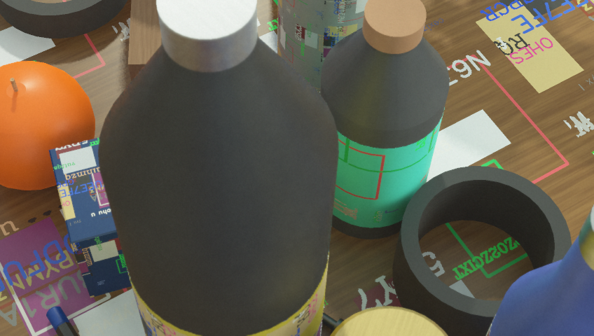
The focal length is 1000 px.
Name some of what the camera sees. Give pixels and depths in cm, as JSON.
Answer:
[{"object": "bottle", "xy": [221, 180], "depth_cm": 33.1}]

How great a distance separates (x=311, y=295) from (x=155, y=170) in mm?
113

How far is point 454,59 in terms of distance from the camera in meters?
0.686

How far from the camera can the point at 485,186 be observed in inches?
23.01

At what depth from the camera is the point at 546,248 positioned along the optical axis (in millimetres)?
575

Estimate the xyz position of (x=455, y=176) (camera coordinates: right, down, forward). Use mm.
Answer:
(92, 5, 579)

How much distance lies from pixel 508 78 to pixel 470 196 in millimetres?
120

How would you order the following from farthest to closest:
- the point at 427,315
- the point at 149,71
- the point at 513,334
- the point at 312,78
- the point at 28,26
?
1. the point at 28,26
2. the point at 312,78
3. the point at 427,315
4. the point at 513,334
5. the point at 149,71

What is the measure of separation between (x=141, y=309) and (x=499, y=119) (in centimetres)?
31.5

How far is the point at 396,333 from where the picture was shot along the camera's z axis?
1.365 ft

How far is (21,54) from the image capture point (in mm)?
681

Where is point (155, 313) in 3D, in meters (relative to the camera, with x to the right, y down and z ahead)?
(-0.059, 0.060, 0.416)

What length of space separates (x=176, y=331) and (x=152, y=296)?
0.080 feet

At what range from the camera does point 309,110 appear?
351mm

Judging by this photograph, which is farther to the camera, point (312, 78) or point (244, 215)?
point (312, 78)

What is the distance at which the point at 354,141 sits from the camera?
20.76 inches

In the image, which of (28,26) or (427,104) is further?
(28,26)

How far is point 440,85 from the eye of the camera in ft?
1.697
